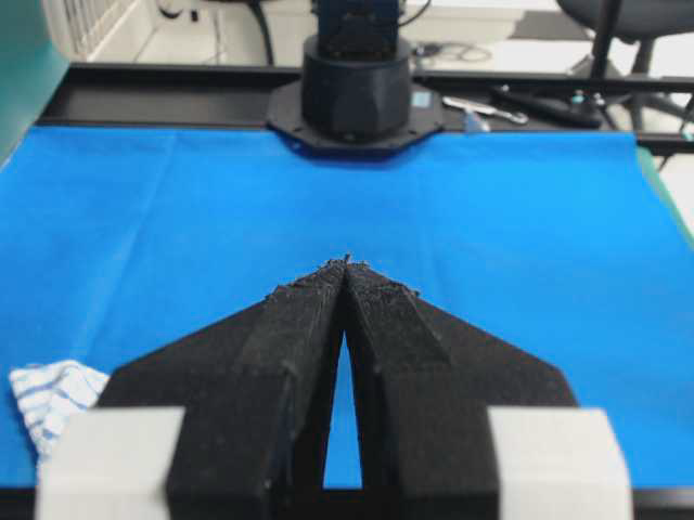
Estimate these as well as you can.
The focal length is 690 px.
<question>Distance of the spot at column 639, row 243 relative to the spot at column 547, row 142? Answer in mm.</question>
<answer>My estimate is 200 millimetres.</answer>
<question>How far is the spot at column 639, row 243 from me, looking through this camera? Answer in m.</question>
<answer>I'd estimate 0.628 metres.</answer>
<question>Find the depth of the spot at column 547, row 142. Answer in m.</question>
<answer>Approximately 0.785 metres.</answer>
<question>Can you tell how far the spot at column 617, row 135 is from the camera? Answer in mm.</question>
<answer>Its depth is about 789 millimetres.</answer>
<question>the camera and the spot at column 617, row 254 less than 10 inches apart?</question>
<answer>No</answer>
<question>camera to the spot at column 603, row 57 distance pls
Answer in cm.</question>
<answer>Approximately 93.2 centimetres.</answer>
